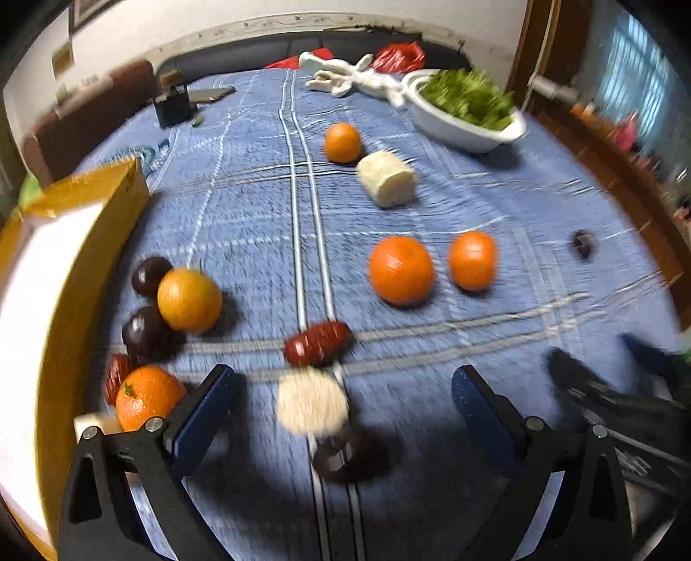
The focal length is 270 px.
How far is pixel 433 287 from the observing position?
14.8 cm

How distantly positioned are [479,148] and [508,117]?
0.079 m

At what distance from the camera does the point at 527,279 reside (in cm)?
15.0

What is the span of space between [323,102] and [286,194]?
227mm

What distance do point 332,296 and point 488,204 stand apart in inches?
5.08

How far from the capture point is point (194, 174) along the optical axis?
201 mm

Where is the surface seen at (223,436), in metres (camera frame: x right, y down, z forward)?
(-0.054, 0.065, 0.096)

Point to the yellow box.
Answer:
(69, 276)

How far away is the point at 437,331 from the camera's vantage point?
0.436ft

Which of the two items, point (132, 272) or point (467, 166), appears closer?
point (132, 272)

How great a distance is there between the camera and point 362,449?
84 mm

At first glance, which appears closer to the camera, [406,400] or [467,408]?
[467,408]

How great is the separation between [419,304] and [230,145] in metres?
0.238

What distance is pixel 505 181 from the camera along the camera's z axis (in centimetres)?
22.7

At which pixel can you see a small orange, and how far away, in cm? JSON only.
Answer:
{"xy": [147, 397], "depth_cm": 7.7}

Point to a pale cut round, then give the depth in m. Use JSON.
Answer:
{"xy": [312, 404], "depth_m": 0.096}

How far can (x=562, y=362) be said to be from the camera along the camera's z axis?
0.122 meters

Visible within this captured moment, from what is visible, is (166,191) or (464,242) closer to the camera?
(464,242)

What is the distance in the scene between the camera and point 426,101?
0.224 meters

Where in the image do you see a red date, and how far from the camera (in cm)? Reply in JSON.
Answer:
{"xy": [318, 343], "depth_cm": 11.0}

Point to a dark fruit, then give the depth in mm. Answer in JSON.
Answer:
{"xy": [348, 453], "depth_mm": 83}

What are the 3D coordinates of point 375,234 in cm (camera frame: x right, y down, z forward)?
(2.0, -3.6, 16.8)
